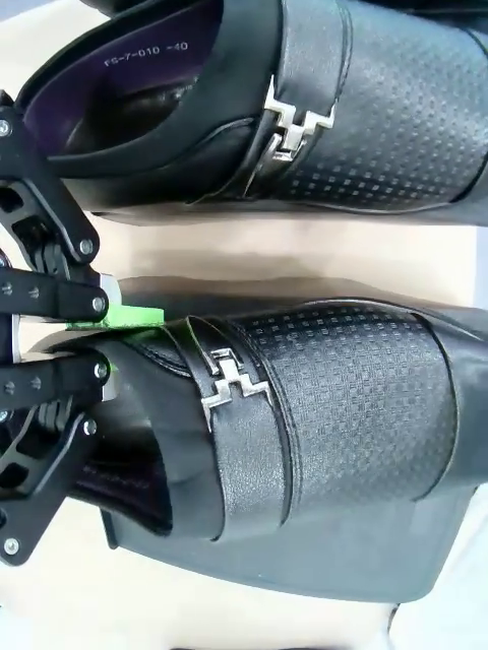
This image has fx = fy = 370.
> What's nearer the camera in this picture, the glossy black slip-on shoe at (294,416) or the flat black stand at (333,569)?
glossy black slip-on shoe
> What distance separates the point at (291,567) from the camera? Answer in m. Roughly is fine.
0.21
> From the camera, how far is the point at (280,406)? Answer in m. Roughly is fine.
0.12
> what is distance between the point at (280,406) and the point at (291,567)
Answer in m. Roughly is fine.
0.17
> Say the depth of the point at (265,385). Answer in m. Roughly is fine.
0.12
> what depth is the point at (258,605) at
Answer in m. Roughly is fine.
0.34
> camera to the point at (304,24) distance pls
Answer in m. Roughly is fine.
0.08
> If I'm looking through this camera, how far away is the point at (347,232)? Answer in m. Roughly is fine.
0.26
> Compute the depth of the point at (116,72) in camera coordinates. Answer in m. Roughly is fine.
0.14
